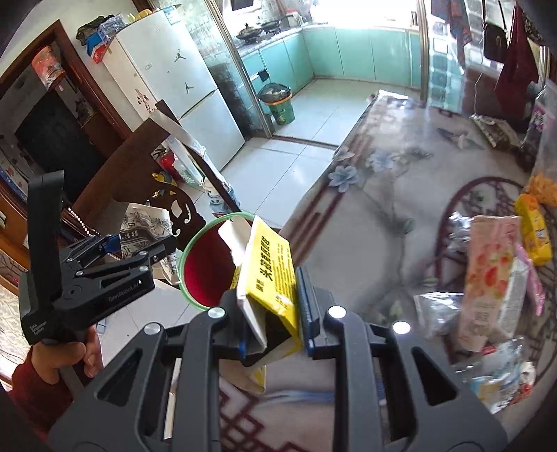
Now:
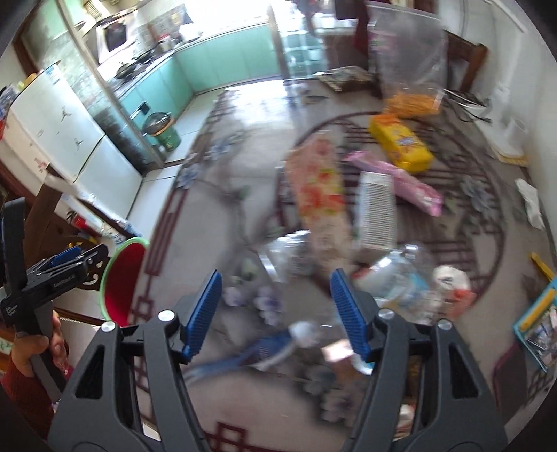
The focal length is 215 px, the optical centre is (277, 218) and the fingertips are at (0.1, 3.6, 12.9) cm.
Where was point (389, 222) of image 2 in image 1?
[517, 313]
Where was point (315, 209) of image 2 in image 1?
[483, 284]
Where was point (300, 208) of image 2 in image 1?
[469, 275]
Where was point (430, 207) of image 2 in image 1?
[537, 305]
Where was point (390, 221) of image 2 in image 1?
[518, 312]
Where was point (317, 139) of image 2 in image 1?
[512, 223]
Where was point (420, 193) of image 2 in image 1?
[535, 289]
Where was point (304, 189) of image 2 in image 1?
[479, 259]
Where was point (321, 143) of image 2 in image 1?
[514, 228]
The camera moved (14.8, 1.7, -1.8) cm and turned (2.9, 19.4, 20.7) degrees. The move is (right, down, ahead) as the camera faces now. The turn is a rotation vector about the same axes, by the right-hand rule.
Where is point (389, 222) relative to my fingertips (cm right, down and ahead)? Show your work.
Match in image 1: (517, 313)
Lens distortion: too large to triangulate
Depth ≈ 22.7 cm
Right of the camera ≈ 13.0 cm
Down from the camera ≈ 0.5 cm
Offset = (right, down, depth) − fingertips = (13.0, 0.5, 22.7) − (0.1, 3.6, 12.9) = (12.9, -3.1, 9.8) cm
Is that point where the fingertips would close? no
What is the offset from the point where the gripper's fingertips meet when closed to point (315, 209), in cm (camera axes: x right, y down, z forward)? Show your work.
Match in image 1: (483, 284)
Lens distortion: too large to triangulate
Depth ≈ 23.6 cm
Right of the camera = (x − centre x) × depth ÷ focal length = (315 − 277) × 23.6 ÷ 215 = 4.2 cm
Down from the camera = (y − centre y) × depth ÷ focal length = (209 − 218) × 23.6 ÷ 215 = -1.0 cm
Offset = (right, down, depth) − fingertips = (4.2, -1.0, 23.6) − (0.1, 3.6, 12.9) = (4.1, -4.6, 10.7) cm
Is that point where the fingertips would close? no
